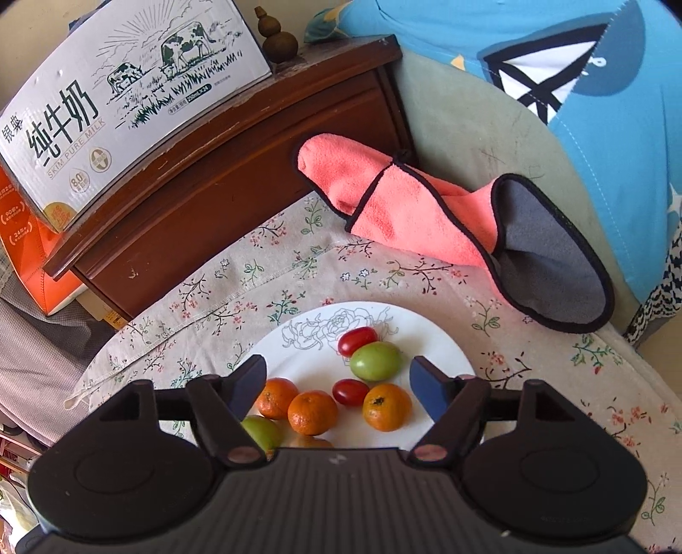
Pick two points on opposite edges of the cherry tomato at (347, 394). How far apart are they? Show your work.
Physical size: about 2.0 cm
Edge pixels: (342, 405), (355, 379)
Size in pixels = sqrt((355 - 342)^2 + (405 - 379)^2) = 29 px
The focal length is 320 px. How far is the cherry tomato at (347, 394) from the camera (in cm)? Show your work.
Distance = focal length * physical size / size in pixels = 320 * 2.0 / 29 = 22.1 cm
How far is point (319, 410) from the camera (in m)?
0.203
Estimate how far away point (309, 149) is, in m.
0.316
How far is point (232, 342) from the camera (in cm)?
31.5
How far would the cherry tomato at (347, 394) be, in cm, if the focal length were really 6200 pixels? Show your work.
Distance = focal length * physical size / size in pixels = 6200 * 2.0 / 29 = 427.6 cm
